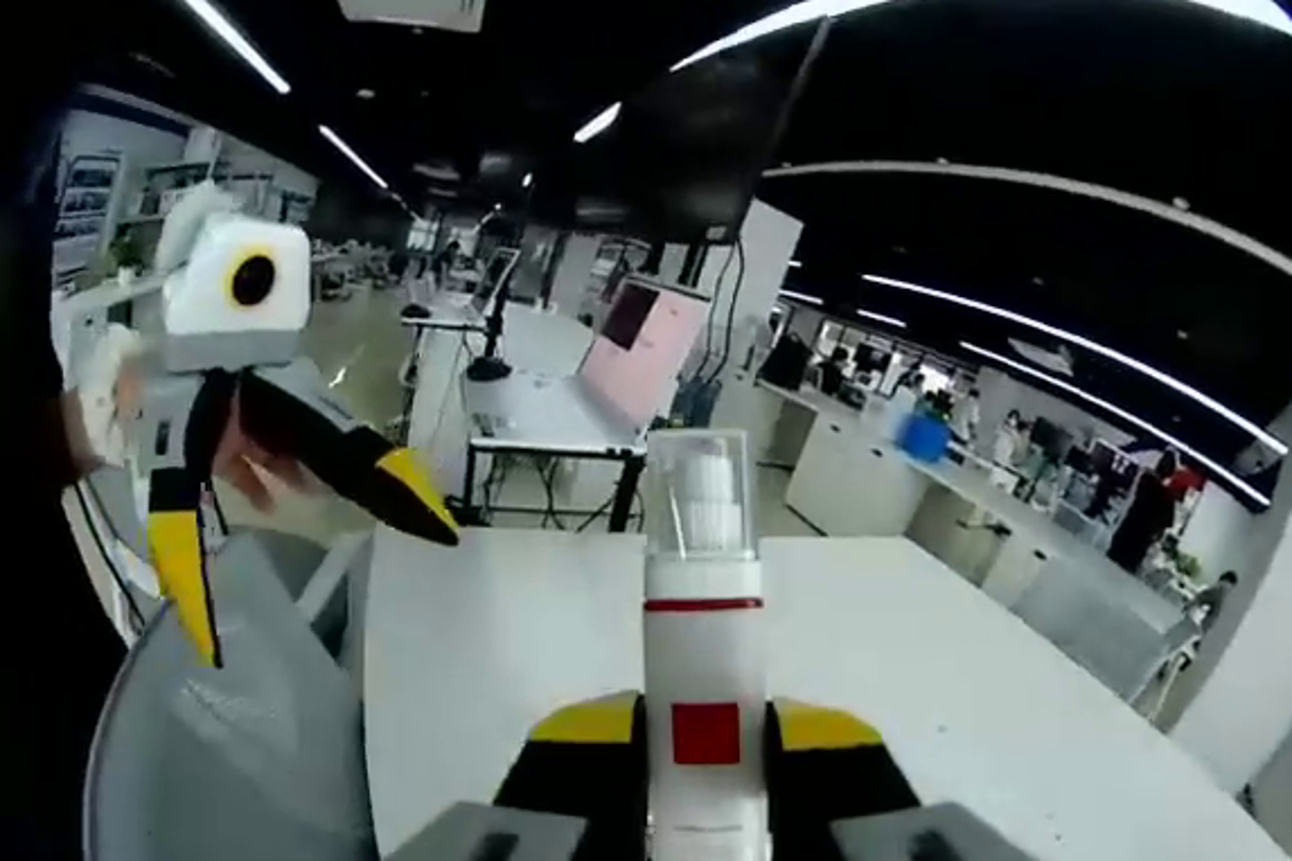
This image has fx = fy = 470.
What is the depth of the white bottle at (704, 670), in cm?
11.0
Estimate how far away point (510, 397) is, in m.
0.724
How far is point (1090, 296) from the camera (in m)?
2.686
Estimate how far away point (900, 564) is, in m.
0.983
